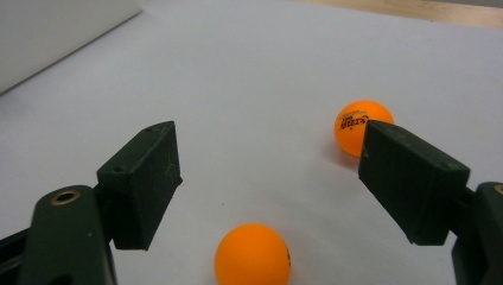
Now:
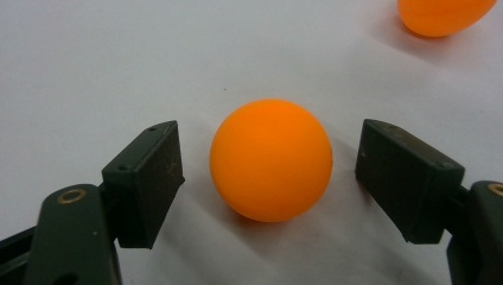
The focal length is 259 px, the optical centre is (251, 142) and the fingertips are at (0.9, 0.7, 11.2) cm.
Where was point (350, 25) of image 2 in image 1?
[308, 149]
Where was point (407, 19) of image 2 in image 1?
[344, 145]
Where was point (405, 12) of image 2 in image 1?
[342, 140]
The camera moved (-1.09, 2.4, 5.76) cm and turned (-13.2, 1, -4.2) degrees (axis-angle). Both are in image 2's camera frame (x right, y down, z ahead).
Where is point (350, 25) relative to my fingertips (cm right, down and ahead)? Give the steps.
In image 1: (308, 149)
Lens distortion: small
With the camera's turn undone = (308, 149) rotated by (13.2, -1, 4.2) degrees = (306, 93)
Disparity in y = 93 - 25 = 68 px
Pixels from centre = 93 - 142 = -49 px
Depth = (focal length * move down - pixels from centre * move ahead) / disparity = (259 * 2.4 - (-49) * 5.76) / 68 = (621.6 - (-282.24)) / 68 = 903.84 / 68 = 13.3 cm
Right of the camera = (x - centre x) * depth / focal length = (350 - 251) * 13.3 / 259 = 5.1 cm
Down from the camera = (y - centre y) * depth / focal length = (25 - 142) * 13.3 / 259 = -6.0 cm
From the fingertips = (right, down, depth) - fingertips = (5.1, -6.0, 13.3) - (0.9, 0.7, 11.2) = (4.2, -6.7, 2.1) cm
Between the fingers? no
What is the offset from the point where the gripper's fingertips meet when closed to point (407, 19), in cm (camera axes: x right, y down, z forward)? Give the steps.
In image 1: (344, 145)
Lens distortion: small
With the camera's turn undone = (344, 145) rotated by (13.2, -1, 4.2) degrees = (343, 91)
Disparity in y = 91 - 19 = 72 px
Pixels from centre = 91 - 142 = -51 px
Depth = (focal length * move down - pixels from centre * move ahead) / disparity = (259 * 2.4 - (-51) * 5.76) / 72 = (621.6 - (-293.76)) / 72 = 915.36 / 72 = 12.7 cm
Right of the camera ~ 7.8 cm
Down from the camera ~ -6.1 cm
From the fingertips = (right, down, depth) - fingertips = (7.8, -6.1, 12.7) - (0.9, 0.7, 11.2) = (6.9, -6.8, 1.5) cm
Between the fingers? no
